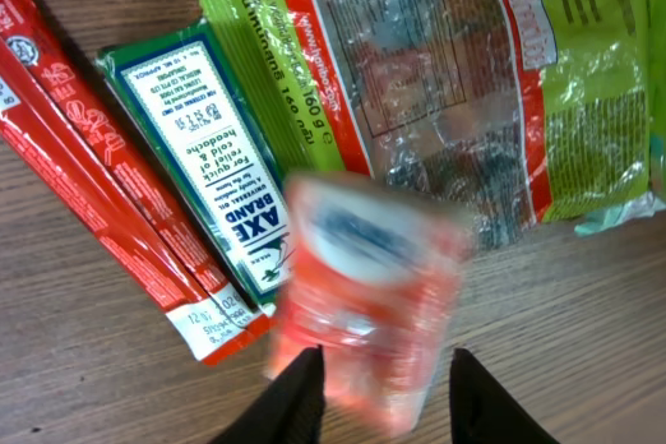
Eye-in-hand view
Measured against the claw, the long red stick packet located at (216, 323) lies left.
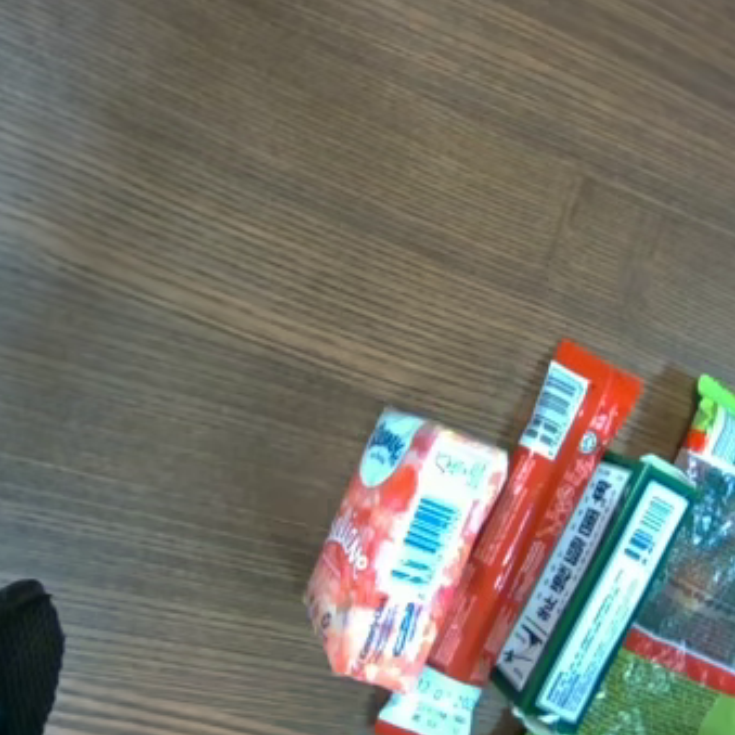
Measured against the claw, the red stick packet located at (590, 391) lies right.
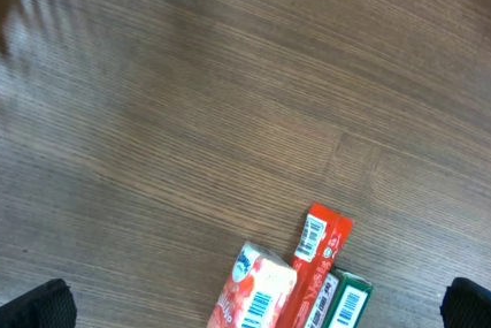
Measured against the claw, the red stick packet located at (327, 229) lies right.
